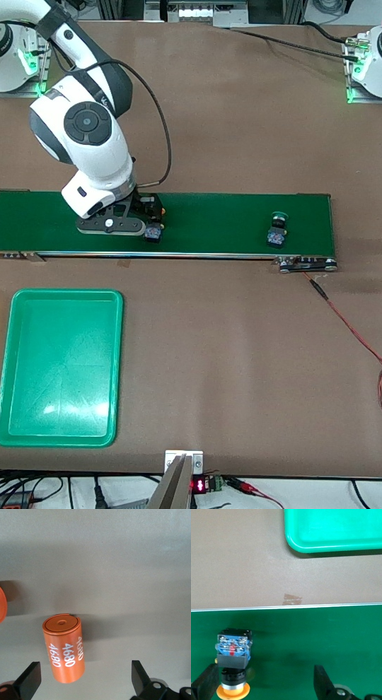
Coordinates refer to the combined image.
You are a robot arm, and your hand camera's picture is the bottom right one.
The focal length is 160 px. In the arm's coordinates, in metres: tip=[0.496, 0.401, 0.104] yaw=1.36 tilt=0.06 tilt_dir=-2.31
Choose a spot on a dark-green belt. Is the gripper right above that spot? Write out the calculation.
Dark-green belt: at (340, 635)
Spot straight below the gripper: (271, 654)
Offset right in the image: about 0.086 m
Offset up in the image: about 0.025 m
Image right, in the arm's axes = (cos(yaw), sin(yaw)) = (cos(1.36), sin(1.36)) = (0.209, 0.978)
Image up, in the arm's axes = (-sin(yaw), cos(yaw)) = (-0.978, 0.209)
Move = offset right * image right + offset up * image up = 0.086 * (0.209, 0.978) + 0.025 * (-0.978, 0.209) = (-0.006, 0.089) m
Target = tip + move = (0.496, 0.401) + (-0.006, 0.089) = (0.490, 0.490) m
Length of the move = sqrt((-0.006)^2 + 0.089^2) = 0.089 m
Lined up (within 0.02 m)? 0.089 >= 0.02, so no
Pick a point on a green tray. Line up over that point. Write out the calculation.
Green tray: at (348, 529)
Spot straight below the gripper: (271, 654)
Offset right in the image: about 0.117 m
Offset up in the image: about 0.175 m
Image right, in the arm's axes = (cos(yaw), sin(yaw)) = (cos(1.36), sin(1.36)) = (0.209, 0.978)
Image up, in the arm's axes = (-sin(yaw), cos(yaw)) = (-0.978, 0.209)
Move = offset right * image right + offset up * image up = 0.117 * (0.209, 0.978) + 0.175 * (-0.978, 0.209) = (-0.147, 0.151) m
Target = tip + move = (0.496, 0.401) + (-0.147, 0.151) = (0.349, 0.552) m
Length of the move = sqrt((-0.147)^2 + 0.151^2) = 0.211 m
Lined up already (within 0.02 m)? 0.211 >= 0.02, so no
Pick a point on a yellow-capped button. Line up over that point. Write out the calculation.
Yellow-capped button: at (232, 658)
Spot straight below the gripper: (271, 654)
Offset right in the image: about -0.039 m
Offset up in the image: about 0.008 m, after correcting for the viewing angle (in raw pixels, the point is below the landing spot)
Image right, in the arm's axes = (cos(yaw), sin(yaw)) = (cos(1.36), sin(1.36)) = (0.209, 0.978)
Image up, in the arm's axes = (-sin(yaw), cos(yaw)) = (-0.978, 0.209)
Move = offset right * image right + offset up * image up = -0.039 * (0.209, 0.978) + 0.008 * (-0.978, 0.209) = (-0.016, -0.036) m
Target = tip + move = (0.496, 0.401) + (-0.016, -0.036) = (0.480, 0.365) m
Length of the move = sqrt((-0.016)^2 + (-0.036)^2) = 0.039 m
Lined up already (within 0.02 m)? 0.039 >= 0.02, so no
